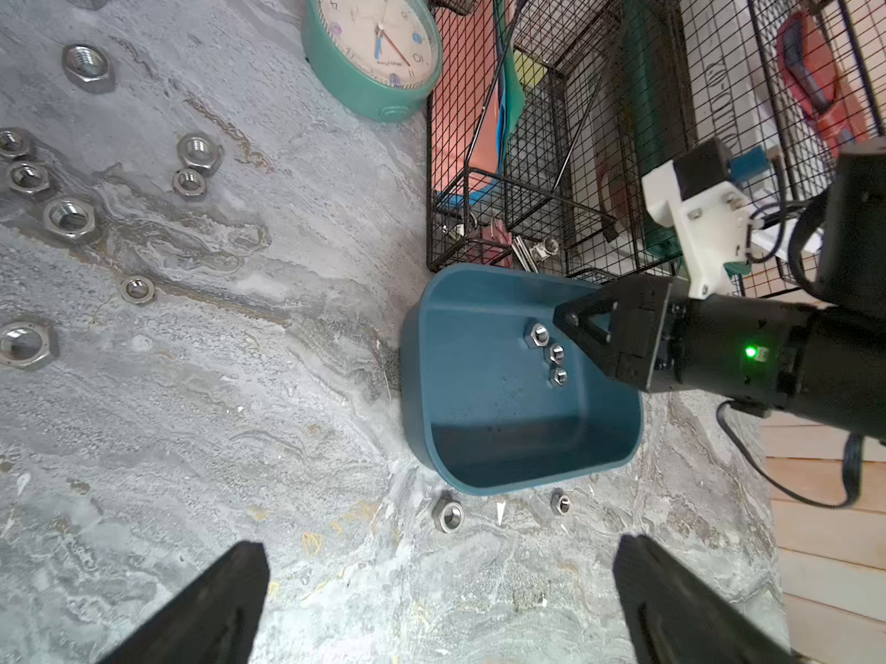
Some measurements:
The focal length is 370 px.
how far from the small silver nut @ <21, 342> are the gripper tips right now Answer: 0.266 m, roughly.
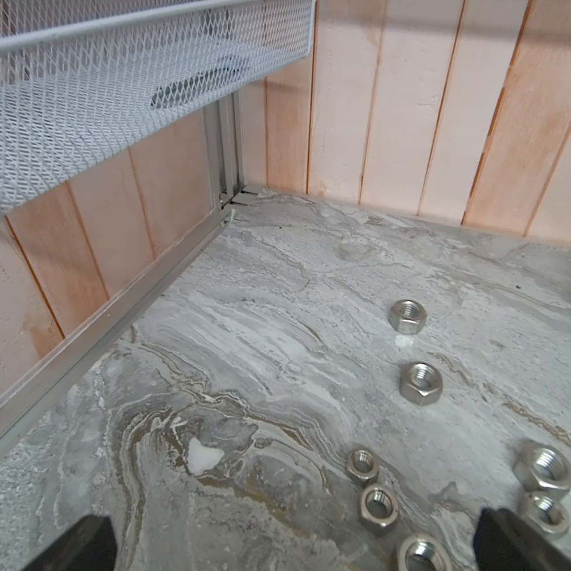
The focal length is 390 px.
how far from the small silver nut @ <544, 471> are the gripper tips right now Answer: 0.172 m, roughly.
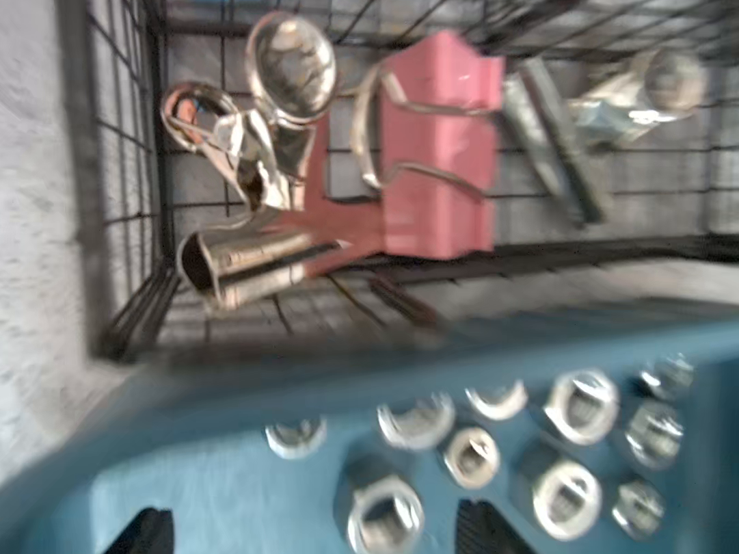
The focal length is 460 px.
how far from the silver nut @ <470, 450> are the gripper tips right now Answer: 0.075 m, roughly.
